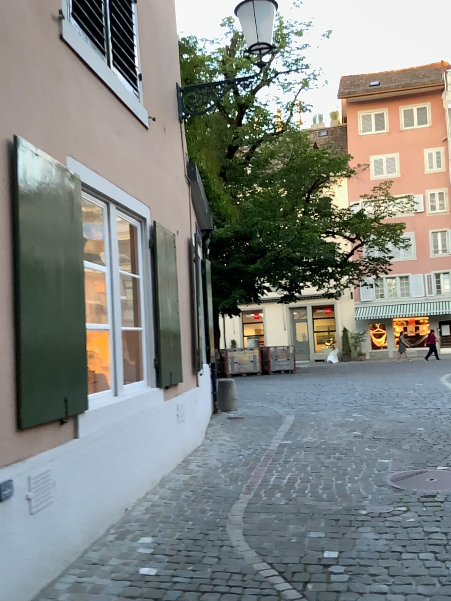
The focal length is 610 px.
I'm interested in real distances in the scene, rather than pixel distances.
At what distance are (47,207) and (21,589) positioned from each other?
1.94 metres

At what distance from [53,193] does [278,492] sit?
9.15 feet

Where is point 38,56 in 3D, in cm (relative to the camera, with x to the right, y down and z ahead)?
(-107, -140, 349)

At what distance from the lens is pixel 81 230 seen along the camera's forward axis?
3.91 metres

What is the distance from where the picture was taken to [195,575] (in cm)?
322

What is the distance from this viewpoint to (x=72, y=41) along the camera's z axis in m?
4.06

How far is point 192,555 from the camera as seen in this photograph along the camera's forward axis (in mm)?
3495

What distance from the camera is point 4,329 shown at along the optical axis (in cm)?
283

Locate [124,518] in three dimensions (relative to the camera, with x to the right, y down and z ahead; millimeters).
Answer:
(-690, 1484, 4158)

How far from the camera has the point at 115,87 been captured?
4.82m

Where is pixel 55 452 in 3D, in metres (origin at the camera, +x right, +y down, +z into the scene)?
(-0.93, 0.83, 3.35)

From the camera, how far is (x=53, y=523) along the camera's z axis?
324 centimetres

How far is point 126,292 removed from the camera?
4875 mm

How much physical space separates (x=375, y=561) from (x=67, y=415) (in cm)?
189

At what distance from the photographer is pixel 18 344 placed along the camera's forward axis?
9.70 feet
